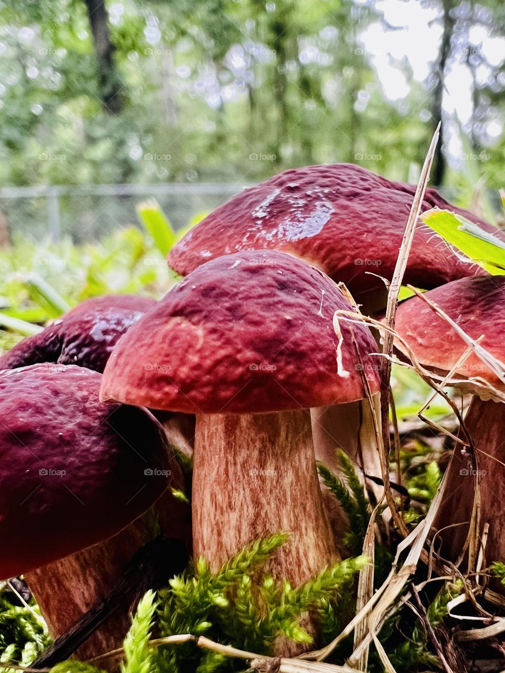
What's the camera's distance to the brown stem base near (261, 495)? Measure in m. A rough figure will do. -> around 0.14 m
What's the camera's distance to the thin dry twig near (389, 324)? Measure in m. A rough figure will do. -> around 0.14 m
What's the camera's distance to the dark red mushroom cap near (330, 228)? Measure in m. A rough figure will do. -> around 0.16 m
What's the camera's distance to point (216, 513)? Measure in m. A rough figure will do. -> around 0.15 m
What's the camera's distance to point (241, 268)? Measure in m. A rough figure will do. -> around 0.13 m
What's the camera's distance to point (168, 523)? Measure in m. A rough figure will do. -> around 0.17 m
